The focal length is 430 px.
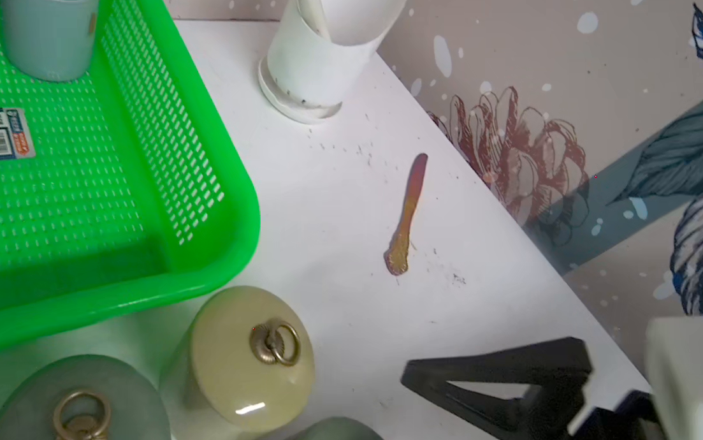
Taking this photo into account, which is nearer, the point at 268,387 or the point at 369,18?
the point at 268,387

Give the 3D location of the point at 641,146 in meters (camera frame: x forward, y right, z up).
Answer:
(0.643, 0.353, 0.086)

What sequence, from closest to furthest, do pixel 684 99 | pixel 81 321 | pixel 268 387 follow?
pixel 81 321 < pixel 268 387 < pixel 684 99

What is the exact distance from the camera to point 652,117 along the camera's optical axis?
63.0 cm

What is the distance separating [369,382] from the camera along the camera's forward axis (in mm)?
383

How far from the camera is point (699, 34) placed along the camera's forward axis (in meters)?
0.59

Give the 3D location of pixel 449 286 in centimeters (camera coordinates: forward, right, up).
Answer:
(51.6, 10.2, -6.9)

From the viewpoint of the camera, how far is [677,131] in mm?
619

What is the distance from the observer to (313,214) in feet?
1.50

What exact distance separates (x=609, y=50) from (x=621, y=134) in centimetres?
10.2

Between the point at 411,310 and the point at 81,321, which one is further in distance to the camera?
the point at 411,310

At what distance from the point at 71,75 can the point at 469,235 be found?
1.609ft

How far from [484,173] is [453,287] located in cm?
31.2

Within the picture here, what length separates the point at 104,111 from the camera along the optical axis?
372mm

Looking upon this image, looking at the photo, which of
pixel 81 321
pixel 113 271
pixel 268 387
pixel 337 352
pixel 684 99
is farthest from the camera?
pixel 684 99

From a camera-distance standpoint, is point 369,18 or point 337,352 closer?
point 337,352

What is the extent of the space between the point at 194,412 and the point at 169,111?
22.0 centimetres

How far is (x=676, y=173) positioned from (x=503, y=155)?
0.20m

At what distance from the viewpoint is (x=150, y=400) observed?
0.19m

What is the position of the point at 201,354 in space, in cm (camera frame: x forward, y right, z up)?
(21.8, -8.1, -6.8)

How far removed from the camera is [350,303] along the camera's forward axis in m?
0.42

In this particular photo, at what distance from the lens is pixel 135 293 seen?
205mm

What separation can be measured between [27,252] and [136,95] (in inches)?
6.44
